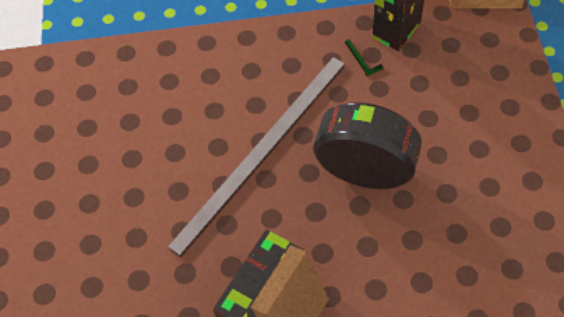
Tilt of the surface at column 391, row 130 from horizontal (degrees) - 26 deg
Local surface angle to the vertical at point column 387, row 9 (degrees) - 0 deg
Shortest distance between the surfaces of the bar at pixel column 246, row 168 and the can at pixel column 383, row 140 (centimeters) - 4.0 cm
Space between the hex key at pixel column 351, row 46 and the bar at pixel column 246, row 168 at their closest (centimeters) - 1.3 cm
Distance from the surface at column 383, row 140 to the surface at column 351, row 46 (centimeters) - 16.4 cm
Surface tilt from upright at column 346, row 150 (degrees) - 0 deg
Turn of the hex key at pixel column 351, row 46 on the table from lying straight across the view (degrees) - 63 deg
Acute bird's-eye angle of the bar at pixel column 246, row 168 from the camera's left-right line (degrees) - 53 deg
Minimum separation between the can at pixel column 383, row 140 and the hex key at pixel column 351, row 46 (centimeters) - 7.6 cm
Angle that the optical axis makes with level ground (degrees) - 62 deg
